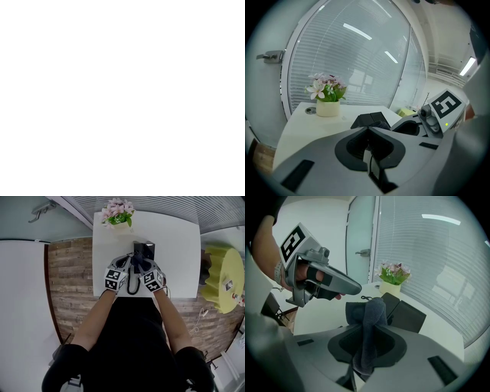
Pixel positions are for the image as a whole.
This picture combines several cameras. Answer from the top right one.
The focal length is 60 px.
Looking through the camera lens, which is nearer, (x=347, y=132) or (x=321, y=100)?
(x=347, y=132)

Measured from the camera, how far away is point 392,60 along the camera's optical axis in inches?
20.88

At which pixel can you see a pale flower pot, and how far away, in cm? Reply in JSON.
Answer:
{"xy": [327, 108], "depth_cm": 23.5}

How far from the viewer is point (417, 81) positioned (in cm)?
123.1

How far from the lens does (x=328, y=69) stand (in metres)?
0.296

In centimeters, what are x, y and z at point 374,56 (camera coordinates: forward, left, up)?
(41.9, -5.9, 35.5)

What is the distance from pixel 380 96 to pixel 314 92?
57.6cm

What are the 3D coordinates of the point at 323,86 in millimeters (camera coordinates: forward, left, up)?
(166, 150, 42)

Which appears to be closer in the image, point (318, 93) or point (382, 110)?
point (318, 93)

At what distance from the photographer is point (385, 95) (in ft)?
2.243

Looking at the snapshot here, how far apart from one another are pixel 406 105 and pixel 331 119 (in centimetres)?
147.0

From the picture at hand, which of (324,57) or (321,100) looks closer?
(321,100)

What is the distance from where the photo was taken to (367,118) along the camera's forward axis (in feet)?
0.639

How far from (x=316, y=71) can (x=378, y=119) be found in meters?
0.424

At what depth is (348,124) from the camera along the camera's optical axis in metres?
0.260

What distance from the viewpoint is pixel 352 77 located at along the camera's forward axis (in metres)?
0.402

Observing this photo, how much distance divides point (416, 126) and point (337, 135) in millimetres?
184

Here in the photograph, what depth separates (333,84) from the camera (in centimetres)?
24.3
